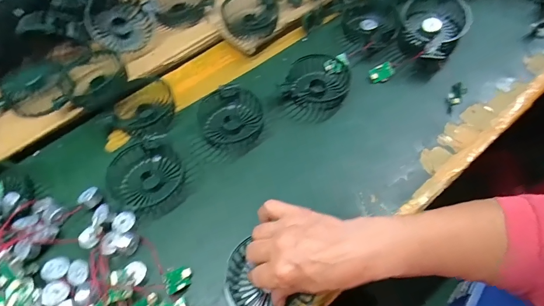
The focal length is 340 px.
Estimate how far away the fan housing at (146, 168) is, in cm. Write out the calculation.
Edge pixels: (112, 196), (173, 147)
Real span ≈ 9.5 cm
Span in pixels = sqrt((173 - 112)^2 + (196 - 147)^2) = 78 px
Distance from the camera = focal length * real span / span in pixels = 340 * 9.5 / 78 = 41.4 cm
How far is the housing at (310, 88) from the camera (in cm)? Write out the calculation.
Edge pixels: (279, 88), (349, 88)
Real span ≈ 9.9 cm
Span in pixels = 349 - 279 = 70 px
Distance from the camera = focal length * real span / span in pixels = 340 * 9.9 / 70 = 48.1 cm
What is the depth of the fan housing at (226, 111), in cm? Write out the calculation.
Edge pixels: (196, 115), (263, 115)
Real span ≈ 9.0 cm
Span in pixels = 263 - 196 = 67 px
Distance from the camera = focal length * real span / span in pixels = 340 * 9.0 / 67 = 45.7 cm
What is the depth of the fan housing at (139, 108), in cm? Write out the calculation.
Edge pixels: (106, 127), (170, 88)
Real span ≈ 10.5 cm
Span in pixels = sqrt((170 - 106)^2 + (127 - 88)^2) = 75 px
Distance from the camera = focal length * real span / span in pixels = 340 * 10.5 / 75 = 47.6 cm
